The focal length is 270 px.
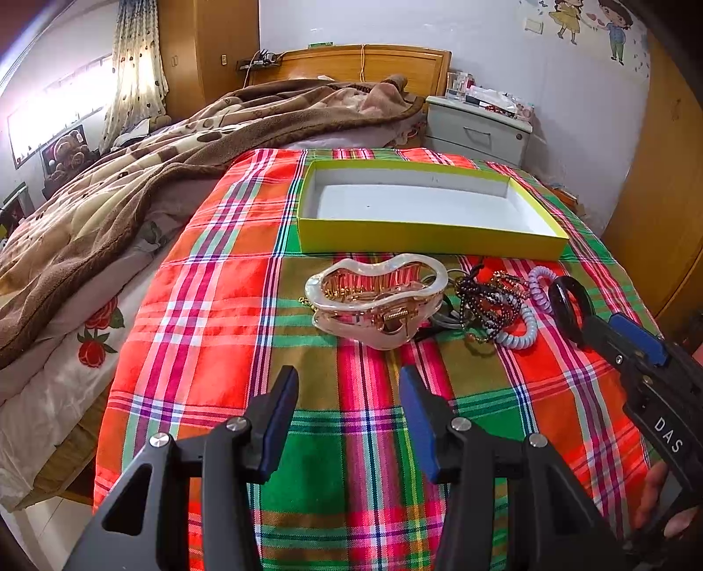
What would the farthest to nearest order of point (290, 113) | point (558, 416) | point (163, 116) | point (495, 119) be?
point (163, 116) > point (495, 119) > point (290, 113) > point (558, 416)

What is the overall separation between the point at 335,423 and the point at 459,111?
103.1 centimetres

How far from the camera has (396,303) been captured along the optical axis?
0.15 meters

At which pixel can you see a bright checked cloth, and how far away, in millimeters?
(229, 308), 183 millimeters

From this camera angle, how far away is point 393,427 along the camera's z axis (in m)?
0.13

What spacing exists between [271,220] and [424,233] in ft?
0.50

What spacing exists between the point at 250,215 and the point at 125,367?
0.20 m

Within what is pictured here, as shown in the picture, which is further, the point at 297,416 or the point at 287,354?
the point at 287,354

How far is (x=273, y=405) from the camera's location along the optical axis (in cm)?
8.8

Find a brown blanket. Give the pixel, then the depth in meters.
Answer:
(132, 185), 0.451 meters

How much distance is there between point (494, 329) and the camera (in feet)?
0.53

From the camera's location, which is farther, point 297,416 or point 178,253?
point 178,253

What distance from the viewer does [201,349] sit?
15.9cm

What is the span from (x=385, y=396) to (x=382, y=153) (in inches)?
15.31

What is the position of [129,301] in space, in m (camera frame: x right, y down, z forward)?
(-0.359, -0.001, 0.340)

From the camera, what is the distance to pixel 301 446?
12.4 cm

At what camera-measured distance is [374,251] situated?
0.741 feet

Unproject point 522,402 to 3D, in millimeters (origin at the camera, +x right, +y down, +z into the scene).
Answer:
(109, 63, 135)

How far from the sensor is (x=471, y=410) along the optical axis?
0.445ft
